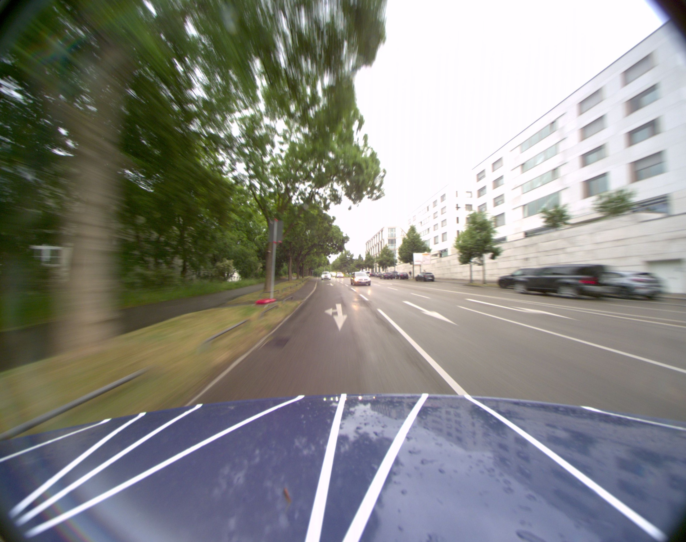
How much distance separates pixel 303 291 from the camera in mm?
19215

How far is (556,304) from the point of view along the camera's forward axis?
1179 centimetres

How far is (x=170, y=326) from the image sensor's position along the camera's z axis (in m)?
6.31

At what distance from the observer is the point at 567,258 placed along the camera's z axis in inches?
900

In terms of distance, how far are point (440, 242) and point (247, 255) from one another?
4469 cm

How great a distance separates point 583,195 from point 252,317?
1394 inches

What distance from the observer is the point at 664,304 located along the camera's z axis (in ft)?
40.6

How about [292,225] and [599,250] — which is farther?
[599,250]

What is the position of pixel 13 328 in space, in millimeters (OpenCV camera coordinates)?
(-8073, 1332, 5881)

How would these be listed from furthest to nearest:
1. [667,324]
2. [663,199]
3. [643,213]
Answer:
1. [643,213]
2. [663,199]
3. [667,324]

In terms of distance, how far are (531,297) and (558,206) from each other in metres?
16.3

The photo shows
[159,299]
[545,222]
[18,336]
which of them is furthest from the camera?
[545,222]

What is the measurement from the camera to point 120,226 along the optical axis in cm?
1864

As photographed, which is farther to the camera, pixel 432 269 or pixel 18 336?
pixel 432 269

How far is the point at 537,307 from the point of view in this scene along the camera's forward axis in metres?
10.6

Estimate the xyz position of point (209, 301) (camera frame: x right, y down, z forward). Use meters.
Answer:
(-6.95, 1.43, 12.38)

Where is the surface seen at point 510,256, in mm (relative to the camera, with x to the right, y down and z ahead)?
(20493, -2146, 29642)

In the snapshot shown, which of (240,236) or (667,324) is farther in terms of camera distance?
(240,236)

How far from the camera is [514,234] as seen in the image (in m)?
35.1

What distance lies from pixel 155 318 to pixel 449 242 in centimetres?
5412

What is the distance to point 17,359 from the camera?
4.26m

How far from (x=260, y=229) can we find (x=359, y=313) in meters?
28.7

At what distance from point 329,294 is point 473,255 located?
57.5ft
